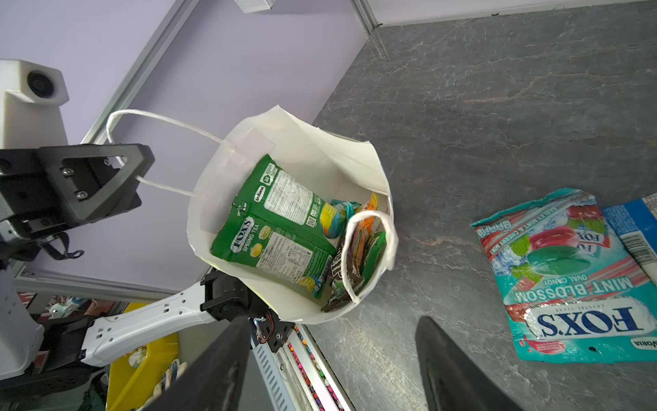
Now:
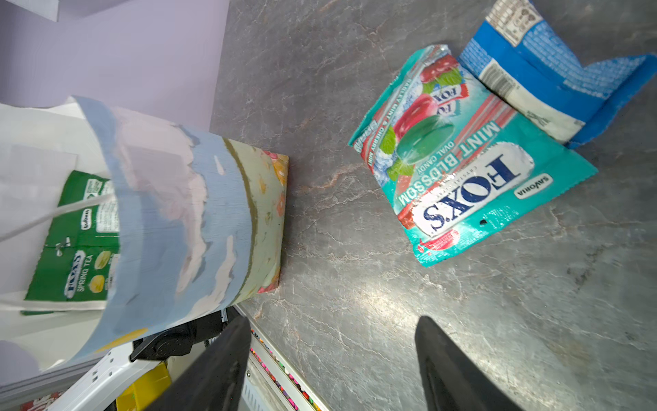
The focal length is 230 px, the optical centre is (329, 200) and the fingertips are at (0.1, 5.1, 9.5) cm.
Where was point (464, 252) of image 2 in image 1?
[562, 364]
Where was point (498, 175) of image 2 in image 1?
[622, 321]
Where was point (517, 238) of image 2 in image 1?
[618, 375]
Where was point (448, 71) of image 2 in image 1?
[595, 219]
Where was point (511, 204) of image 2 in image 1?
[625, 348]
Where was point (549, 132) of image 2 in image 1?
out of view
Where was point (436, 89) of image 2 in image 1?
[581, 228]
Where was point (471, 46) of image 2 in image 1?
[619, 209]
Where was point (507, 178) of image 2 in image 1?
[630, 327]
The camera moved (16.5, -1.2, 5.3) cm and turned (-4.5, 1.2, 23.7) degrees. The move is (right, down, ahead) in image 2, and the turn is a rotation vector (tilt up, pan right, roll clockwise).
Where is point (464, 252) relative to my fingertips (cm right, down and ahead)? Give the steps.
Match in image 1: (562, 364)
Lens distortion: small
Without the rotation = (562, 364) rotated by (4.5, -1.2, -23.7) degrees = (585, 237)
Disparity in x = 585 - 464 = 121 px
Pixels from centre = 585 - 329 = 256 px
Depth = (focal length * move right - pixels from centre * move ahead) / disparity = (230 * 16.5 - 256 * 5.3) / 121 = (3795 - 1356.8) / 121 = 2438.2 / 121 = 20.2 cm
Right of the camera: about 11.8 cm
Down from the camera: about 4.3 cm
Offset = (right, down, depth) - fingertips = (11.8, 4.3, 20.2) - (0.1, 5.1, 9.5) = (11.7, -0.8, 10.7) cm
Between the fingers? no
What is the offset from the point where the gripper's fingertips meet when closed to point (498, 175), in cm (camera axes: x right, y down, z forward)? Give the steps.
Match in image 1: (622, 321)
Lens distortion: small
Without the rotation = (622, 321) rotated by (4.5, -1.2, -23.7) degrees = (624, 177)
Disparity in x = 624 - 498 = 126 px
Pixels from centre = 624 - 329 = 295 px
Depth = (focal length * move right - pixels from centre * move ahead) / disparity = (230 * 16.5 - 295 * 5.3) / 126 = (3795 - 1563.5) / 126 = 2231.5 / 126 = 17.7 cm
Right of the camera: about 12.9 cm
Down from the camera: about -1.7 cm
Offset = (right, down, depth) - fingertips = (12.9, -1.7, 17.7) - (0.1, 5.1, 9.5) = (12.8, -6.8, 8.2) cm
Between the fingers? no
